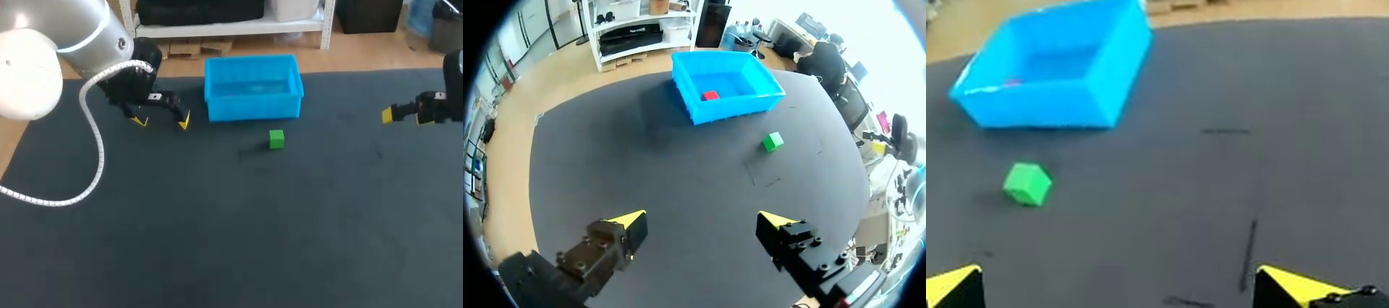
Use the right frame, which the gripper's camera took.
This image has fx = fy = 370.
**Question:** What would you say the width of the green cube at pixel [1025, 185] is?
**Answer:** To fit around the green cube at pixel [1025, 185], the fingers should spread 4.7 cm.

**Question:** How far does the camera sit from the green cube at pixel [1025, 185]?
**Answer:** The depth of the green cube at pixel [1025, 185] is 35.2 cm.

